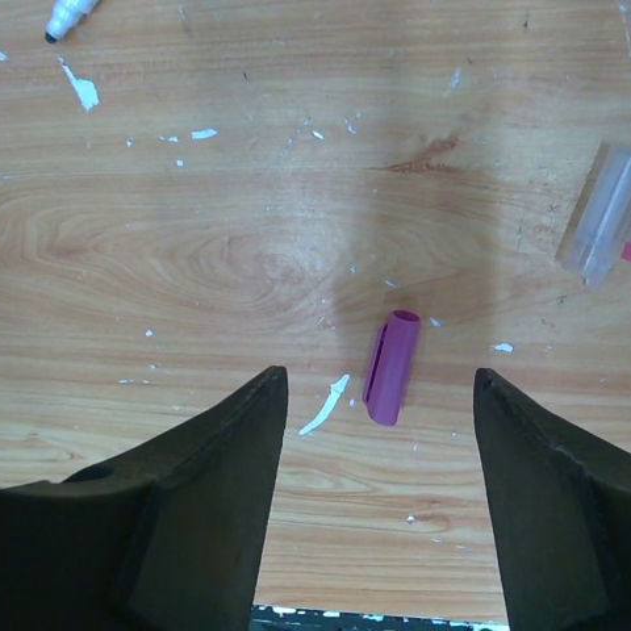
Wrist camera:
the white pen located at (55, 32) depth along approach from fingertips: 8 cm
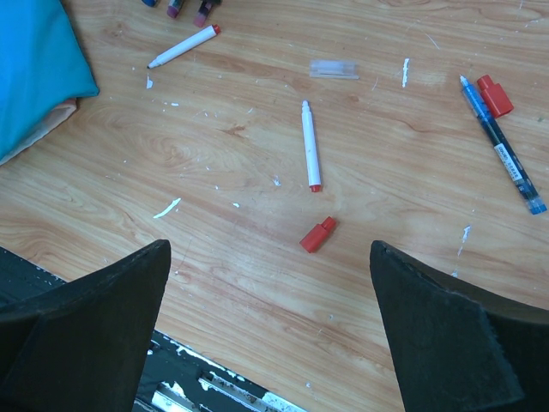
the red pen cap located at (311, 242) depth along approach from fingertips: 7 cm
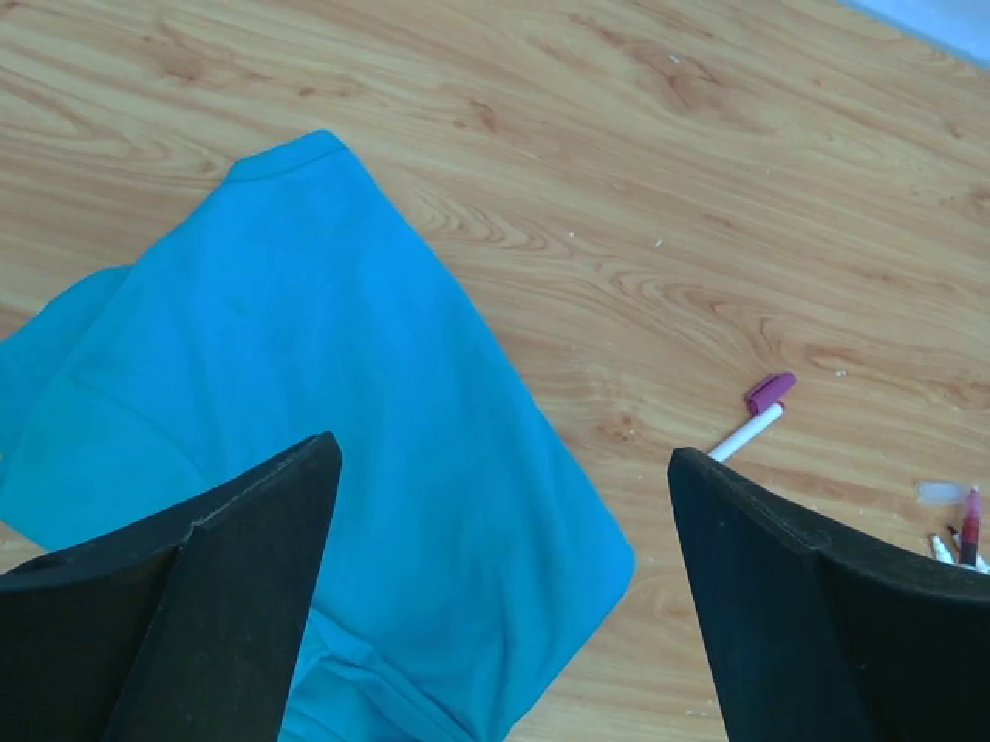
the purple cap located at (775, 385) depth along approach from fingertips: 18 cm
